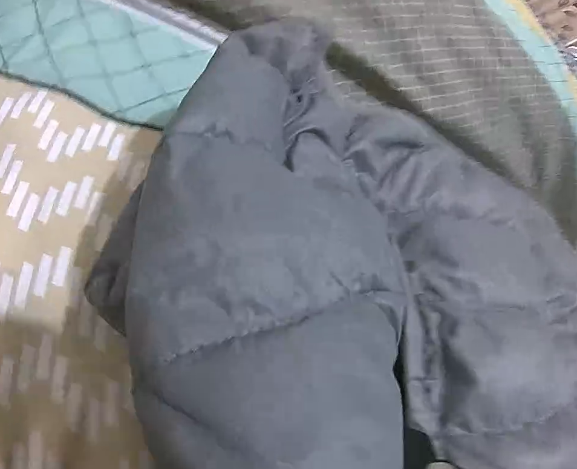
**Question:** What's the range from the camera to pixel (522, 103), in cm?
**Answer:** 35.8 centimeters

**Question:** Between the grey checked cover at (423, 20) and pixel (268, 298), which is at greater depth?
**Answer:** the grey checked cover at (423, 20)

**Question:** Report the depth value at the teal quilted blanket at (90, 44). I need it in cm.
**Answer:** 15.2 centimeters

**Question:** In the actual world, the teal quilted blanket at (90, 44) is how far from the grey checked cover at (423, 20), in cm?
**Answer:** 25.1 centimeters

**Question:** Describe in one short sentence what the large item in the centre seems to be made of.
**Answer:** It seems to be made of soft, padded fabric with stitched seams.

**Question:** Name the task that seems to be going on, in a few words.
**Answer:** Handling or folding clothing

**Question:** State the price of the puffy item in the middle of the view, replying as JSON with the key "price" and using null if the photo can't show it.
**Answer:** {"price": null}

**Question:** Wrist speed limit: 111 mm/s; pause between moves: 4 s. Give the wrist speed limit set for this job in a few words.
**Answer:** 111 mm/s

